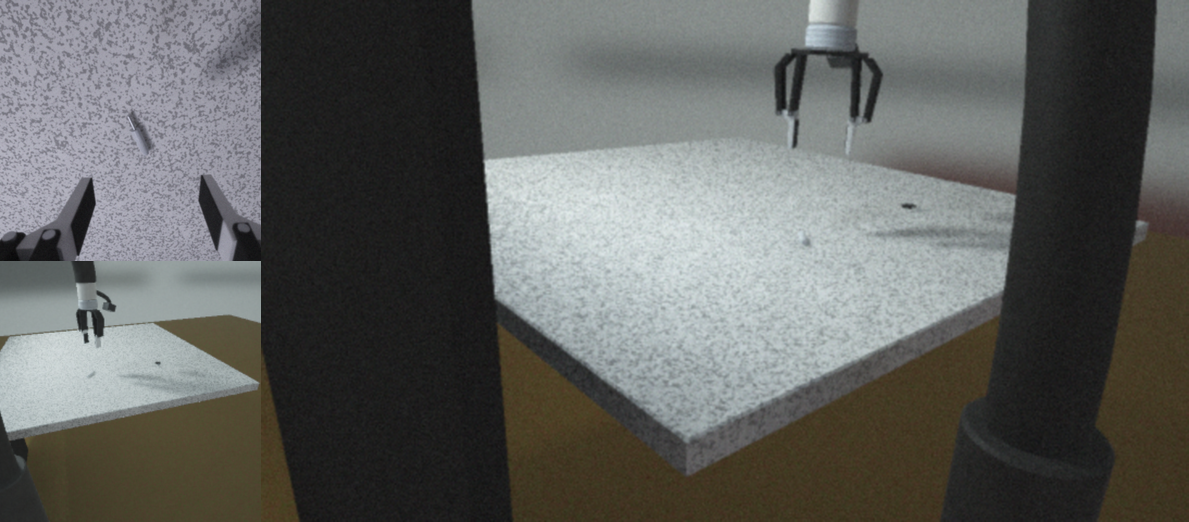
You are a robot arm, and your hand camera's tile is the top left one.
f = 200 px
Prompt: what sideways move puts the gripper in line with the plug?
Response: 0.9 cm to the left, more or less.

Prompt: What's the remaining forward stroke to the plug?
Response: Roughly 10.5 cm.

